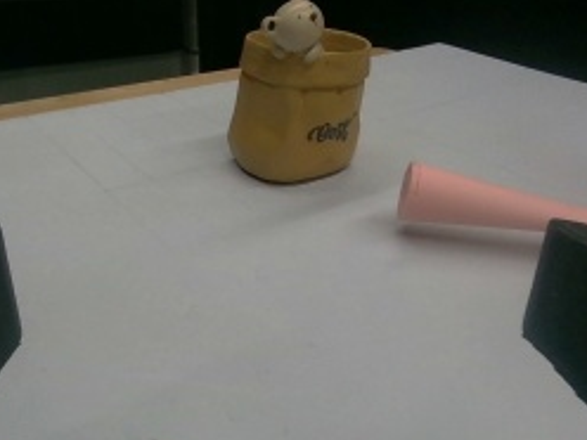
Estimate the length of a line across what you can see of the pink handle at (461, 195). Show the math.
Real size ~ 7.9 cm
Edges: (401, 191), (557, 202)
Size in pixels = sqrt((557 - 401)**2 + (202 - 191)**2) = 156 px
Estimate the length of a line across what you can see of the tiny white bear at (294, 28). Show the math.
Real size ~ 3.1 cm
Edges: (278, 12), (320, 54)
Size in pixels = sqrt((320 - 278)**2 + (54 - 12)**2) = 59 px
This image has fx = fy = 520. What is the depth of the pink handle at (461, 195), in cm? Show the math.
Depth = focal length * real size / size in pixels = 520 * 7.9 / 156 = 26.3 cm
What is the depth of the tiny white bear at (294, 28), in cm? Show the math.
Depth = focal length * real size / size in pixels = 520 * 3.1 / 59 = 27.3 cm
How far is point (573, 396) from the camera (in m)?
0.19
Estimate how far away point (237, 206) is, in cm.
29.7
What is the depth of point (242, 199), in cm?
30.4
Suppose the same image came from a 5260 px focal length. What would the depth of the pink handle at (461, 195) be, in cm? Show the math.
Depth = focal length * real size / size in pixels = 5260 * 7.9 / 156 = 266.4 cm
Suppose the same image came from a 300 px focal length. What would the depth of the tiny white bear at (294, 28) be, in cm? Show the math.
Depth = focal length * real size / size in pixels = 300 * 3.1 / 59 = 15.8 cm
